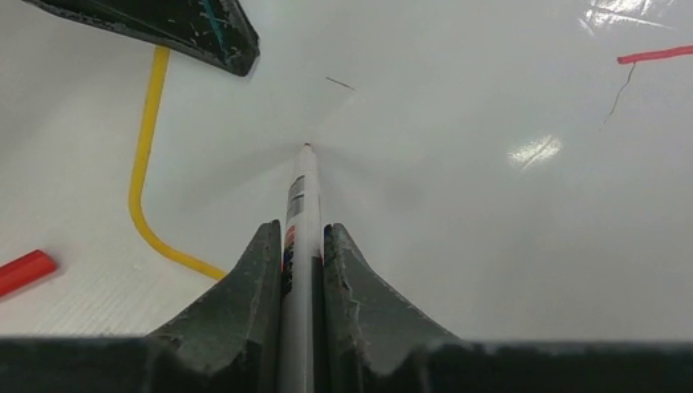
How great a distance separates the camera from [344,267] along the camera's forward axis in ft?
0.359

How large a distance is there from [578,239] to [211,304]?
0.179 m

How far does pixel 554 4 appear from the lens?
0.600ft

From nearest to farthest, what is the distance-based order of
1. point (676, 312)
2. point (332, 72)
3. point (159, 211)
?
point (332, 72) → point (676, 312) → point (159, 211)

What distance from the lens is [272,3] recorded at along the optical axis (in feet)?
0.667

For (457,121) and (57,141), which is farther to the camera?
(57,141)

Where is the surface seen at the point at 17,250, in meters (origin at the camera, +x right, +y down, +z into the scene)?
(-0.158, 0.026, 0.267)

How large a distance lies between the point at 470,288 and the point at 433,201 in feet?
0.141

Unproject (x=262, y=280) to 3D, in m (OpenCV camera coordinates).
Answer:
(-0.015, 0.015, 0.102)

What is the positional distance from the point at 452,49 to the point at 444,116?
0.027 metres

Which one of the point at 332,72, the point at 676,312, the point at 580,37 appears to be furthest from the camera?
the point at 676,312

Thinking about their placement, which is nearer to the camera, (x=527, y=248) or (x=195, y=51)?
(x=195, y=51)

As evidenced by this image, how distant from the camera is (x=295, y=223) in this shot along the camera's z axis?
0.158 metres

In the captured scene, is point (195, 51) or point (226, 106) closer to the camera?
point (195, 51)

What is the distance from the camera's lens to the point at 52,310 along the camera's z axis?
0.261 meters

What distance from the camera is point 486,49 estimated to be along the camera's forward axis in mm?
198

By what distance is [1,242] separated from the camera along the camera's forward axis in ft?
0.877

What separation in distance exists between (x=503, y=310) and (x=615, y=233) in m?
0.055

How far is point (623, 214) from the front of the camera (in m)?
0.223

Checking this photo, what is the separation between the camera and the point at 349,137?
23.0 cm

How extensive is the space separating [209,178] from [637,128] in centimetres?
17.0

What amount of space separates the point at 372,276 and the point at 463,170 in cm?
13.0

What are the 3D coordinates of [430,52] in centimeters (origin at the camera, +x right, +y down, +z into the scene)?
(3.0, -5.1, 20.3)
